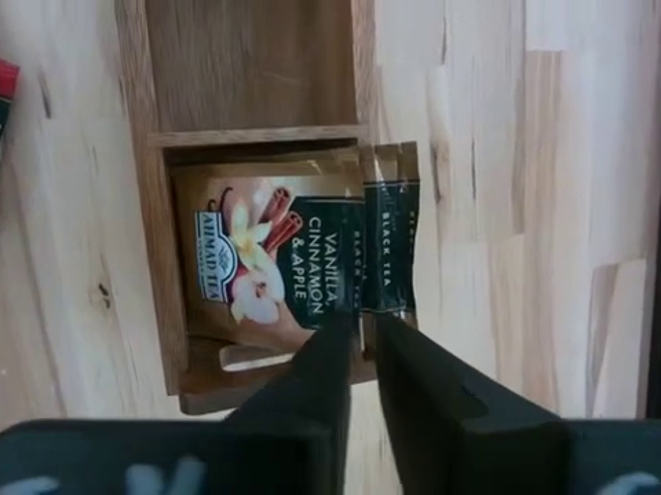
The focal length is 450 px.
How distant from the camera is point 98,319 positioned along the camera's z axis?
0.180 m

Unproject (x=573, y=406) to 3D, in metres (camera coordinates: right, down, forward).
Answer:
(0.146, 0.096, 0.271)

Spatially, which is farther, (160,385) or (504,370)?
(504,370)

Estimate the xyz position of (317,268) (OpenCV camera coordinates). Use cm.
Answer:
(-0.4, 0.7, 14.1)

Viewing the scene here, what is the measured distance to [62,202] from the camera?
0.556 ft

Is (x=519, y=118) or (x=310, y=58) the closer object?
(x=310, y=58)

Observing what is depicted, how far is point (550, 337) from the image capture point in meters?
0.256

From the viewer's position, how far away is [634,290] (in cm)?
27.0

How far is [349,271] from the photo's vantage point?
0.459 feet

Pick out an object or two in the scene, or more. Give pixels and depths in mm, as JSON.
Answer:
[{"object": "pale tea sachet", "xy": [270, 261], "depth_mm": 146}, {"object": "wooden tray", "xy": [160, 234], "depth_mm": 137}]

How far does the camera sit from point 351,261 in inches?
5.49

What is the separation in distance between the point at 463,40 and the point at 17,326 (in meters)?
0.228

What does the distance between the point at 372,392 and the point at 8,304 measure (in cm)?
16.6

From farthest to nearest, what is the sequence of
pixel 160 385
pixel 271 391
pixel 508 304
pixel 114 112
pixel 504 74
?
pixel 508 304, pixel 504 74, pixel 160 385, pixel 114 112, pixel 271 391

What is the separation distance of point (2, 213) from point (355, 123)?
0.444 ft

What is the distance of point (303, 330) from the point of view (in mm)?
147

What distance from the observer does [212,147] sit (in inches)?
5.67

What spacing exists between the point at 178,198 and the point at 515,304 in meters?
0.185
